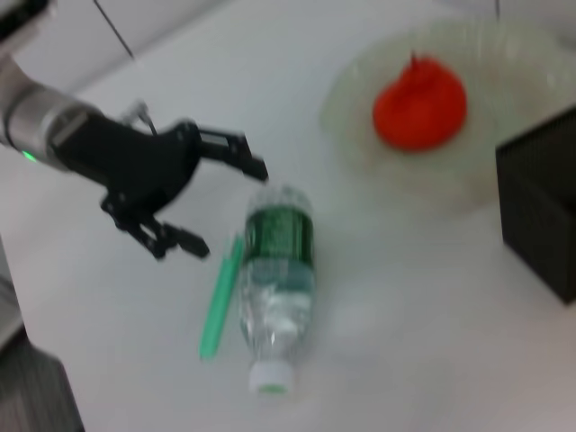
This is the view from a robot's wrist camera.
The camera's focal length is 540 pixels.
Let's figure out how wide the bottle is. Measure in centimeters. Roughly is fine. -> 6 centimeters
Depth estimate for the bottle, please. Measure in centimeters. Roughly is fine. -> 41 centimeters
